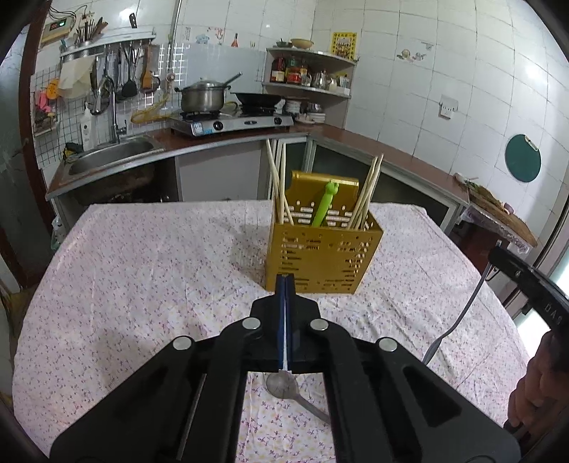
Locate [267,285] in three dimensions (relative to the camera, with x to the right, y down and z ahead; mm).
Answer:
(-26, 90, 329)

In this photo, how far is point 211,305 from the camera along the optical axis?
0.29 metres

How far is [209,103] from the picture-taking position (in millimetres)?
973

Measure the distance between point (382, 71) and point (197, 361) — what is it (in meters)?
1.98

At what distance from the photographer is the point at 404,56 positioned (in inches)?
44.04

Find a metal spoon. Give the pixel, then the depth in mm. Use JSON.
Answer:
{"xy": [284, 386], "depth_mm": 215}

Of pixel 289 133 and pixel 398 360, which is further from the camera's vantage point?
pixel 289 133

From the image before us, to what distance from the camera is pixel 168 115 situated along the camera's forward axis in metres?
1.16

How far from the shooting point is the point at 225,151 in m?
1.08

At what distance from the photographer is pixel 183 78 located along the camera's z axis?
1075 mm

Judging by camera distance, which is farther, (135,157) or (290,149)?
(290,149)

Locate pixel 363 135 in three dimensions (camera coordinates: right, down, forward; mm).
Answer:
(679, -789, 1679)

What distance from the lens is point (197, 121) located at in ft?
2.99

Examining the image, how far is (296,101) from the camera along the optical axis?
1.71 metres

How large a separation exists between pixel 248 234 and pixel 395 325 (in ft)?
1.07

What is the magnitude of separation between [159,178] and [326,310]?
1103 mm

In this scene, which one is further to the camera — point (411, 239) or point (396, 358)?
point (411, 239)

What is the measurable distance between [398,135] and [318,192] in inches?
62.12
